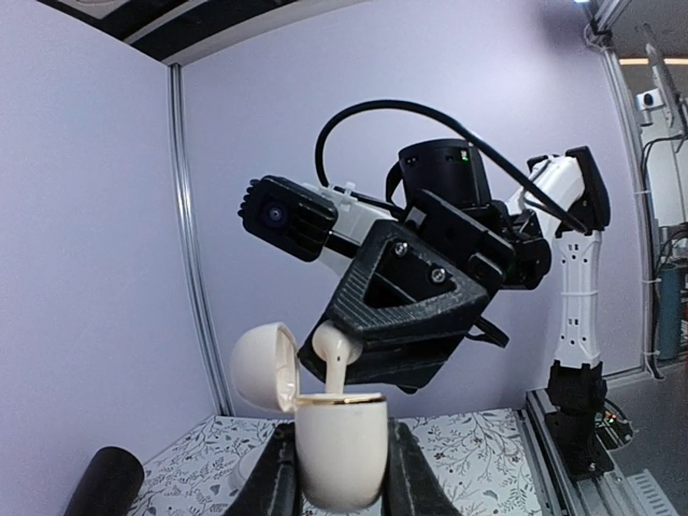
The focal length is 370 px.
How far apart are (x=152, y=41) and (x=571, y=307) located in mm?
2488

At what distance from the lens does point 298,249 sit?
208mm

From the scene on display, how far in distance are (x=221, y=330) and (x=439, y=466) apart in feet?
1.96

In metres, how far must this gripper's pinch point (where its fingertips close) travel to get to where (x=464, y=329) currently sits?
0.08

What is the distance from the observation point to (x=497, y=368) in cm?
68.4

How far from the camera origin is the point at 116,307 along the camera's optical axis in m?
0.63

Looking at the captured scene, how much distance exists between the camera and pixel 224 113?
82.4cm

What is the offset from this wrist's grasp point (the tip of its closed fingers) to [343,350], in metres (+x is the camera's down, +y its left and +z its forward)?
(-0.021, 0.000, 0.018)

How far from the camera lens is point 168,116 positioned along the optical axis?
0.84m

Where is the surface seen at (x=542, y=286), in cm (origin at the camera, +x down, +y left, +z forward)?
(6.6, -39.8, 64.9)

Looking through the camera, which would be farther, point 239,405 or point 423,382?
point 239,405

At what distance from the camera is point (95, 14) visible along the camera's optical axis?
142.2 centimetres

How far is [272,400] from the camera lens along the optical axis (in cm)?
9.3

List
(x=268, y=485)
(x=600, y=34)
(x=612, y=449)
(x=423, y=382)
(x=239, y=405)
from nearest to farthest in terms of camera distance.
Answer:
(x=268, y=485) < (x=423, y=382) < (x=612, y=449) < (x=600, y=34) < (x=239, y=405)

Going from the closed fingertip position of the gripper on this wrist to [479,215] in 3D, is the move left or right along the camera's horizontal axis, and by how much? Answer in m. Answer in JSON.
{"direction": "right", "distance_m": 0.099}

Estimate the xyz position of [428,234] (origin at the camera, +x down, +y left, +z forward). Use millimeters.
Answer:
(-9, -45, 185)

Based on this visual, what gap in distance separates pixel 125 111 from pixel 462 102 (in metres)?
0.73

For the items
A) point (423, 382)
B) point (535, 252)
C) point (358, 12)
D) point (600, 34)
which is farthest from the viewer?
point (358, 12)

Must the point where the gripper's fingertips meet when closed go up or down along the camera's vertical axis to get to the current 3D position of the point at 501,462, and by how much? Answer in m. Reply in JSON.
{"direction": "down", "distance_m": 0.274}

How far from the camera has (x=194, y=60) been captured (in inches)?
33.22

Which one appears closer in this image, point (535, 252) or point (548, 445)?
point (535, 252)

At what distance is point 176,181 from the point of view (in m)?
0.85

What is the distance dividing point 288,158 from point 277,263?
0.769 feet

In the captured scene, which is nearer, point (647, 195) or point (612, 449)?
point (612, 449)

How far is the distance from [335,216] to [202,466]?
63.5 centimetres

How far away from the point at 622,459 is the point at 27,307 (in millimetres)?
941

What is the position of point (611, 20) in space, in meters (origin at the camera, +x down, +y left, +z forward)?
(-0.441, -0.513, 0.466)
